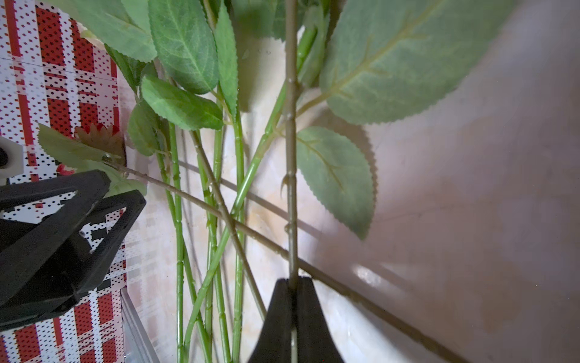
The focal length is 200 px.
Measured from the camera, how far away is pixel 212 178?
0.14m

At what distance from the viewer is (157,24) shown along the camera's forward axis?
11.4 centimetres

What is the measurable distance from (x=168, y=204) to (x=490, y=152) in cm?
26.4

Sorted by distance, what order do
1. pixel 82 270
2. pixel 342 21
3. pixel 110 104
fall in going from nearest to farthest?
pixel 342 21 < pixel 82 270 < pixel 110 104

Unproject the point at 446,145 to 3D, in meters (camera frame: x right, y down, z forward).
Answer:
(0.050, -0.010, 0.066)

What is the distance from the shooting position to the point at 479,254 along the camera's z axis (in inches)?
2.54

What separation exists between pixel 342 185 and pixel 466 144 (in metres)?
0.04

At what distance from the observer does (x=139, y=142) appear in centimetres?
18.5

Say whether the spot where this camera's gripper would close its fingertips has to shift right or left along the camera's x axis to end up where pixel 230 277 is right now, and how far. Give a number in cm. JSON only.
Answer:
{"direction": "left", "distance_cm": 5.0}

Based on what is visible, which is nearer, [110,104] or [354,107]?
[354,107]

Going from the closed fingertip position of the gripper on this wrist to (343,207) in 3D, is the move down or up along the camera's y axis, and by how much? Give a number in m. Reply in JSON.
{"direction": "up", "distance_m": 0.038}

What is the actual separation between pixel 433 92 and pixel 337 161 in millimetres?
41

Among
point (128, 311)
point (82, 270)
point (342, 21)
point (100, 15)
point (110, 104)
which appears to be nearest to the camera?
point (342, 21)

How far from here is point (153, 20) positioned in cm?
11.4

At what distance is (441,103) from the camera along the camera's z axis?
65mm

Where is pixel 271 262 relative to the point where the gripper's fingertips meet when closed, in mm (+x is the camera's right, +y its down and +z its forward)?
(-13, -1, 34)

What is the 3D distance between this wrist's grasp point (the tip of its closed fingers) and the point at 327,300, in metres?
0.02

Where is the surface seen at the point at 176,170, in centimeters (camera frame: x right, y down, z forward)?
(-11.2, -0.7, 19.7)

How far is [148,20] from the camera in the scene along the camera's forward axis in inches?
4.81

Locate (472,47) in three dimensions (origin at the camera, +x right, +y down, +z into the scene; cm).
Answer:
(4.9, -3.3, 5.5)

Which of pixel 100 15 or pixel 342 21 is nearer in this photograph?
pixel 342 21

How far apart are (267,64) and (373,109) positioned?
2.70 inches

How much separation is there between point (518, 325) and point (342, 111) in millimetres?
85

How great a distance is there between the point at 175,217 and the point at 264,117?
146 mm

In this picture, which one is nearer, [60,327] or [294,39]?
[294,39]

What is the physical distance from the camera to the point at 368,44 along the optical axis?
0.220 ft

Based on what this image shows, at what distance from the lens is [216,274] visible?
0.17 meters
